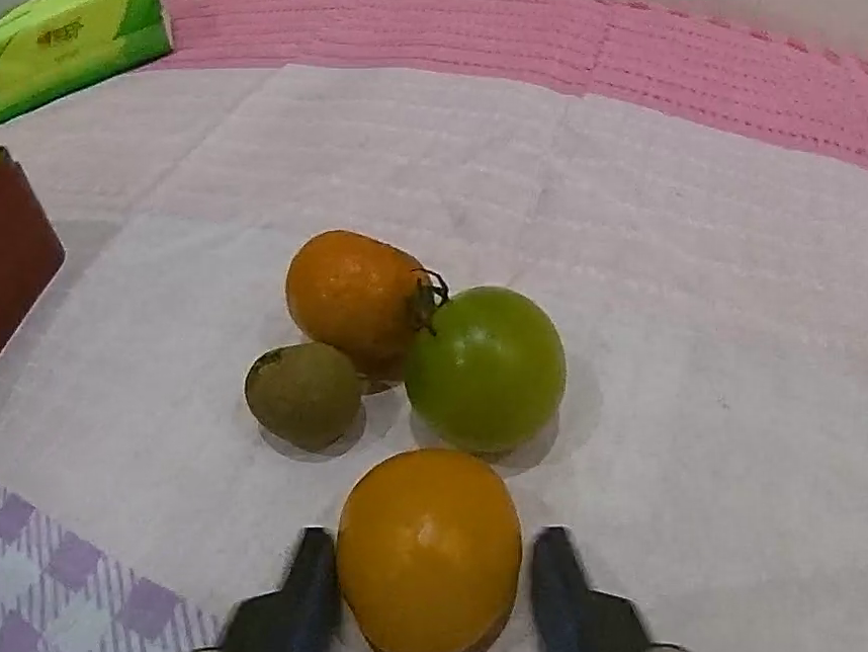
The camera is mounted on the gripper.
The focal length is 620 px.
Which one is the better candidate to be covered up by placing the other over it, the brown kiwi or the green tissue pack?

the brown kiwi

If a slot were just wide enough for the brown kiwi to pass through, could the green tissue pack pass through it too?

no

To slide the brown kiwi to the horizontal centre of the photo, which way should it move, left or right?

right

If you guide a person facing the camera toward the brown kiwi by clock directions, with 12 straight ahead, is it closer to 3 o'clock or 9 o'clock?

3 o'clock

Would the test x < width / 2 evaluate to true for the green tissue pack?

yes

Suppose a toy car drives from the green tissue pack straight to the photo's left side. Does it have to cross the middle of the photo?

no

